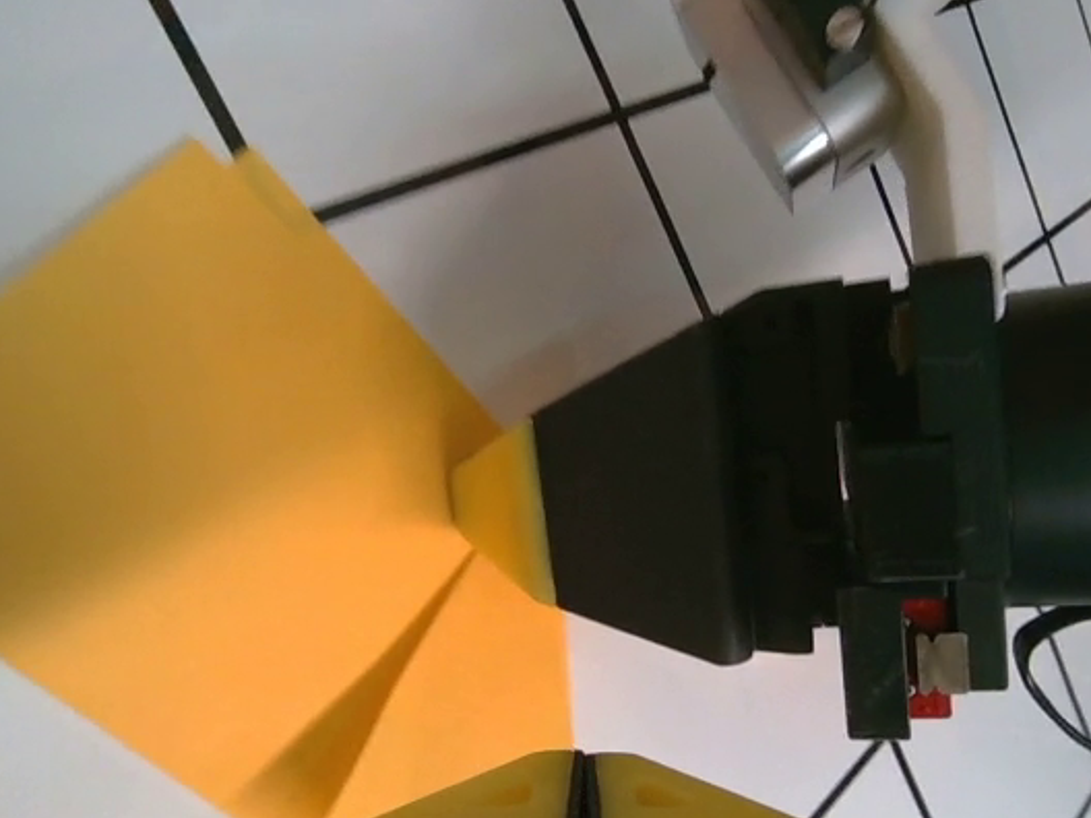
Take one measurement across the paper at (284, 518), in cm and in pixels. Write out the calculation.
Real size ≈ 9.6 cm
Endpoints: (71, 703), (450, 374)
Size in the image = sqrt((450 - 71)^2 + (703 - 374)^2) = 502 px
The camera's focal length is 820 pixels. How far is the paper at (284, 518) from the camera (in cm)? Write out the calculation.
Depth = focal length * real size / size in the image = 820 * 9.6 / 502 = 15.7 cm
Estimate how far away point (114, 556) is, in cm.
14.4
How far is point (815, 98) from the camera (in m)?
0.13
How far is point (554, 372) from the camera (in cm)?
19.9
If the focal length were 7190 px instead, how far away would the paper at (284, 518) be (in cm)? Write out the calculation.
Depth = focal length * real size / size in the image = 7190 * 9.6 / 502 = 137.5 cm
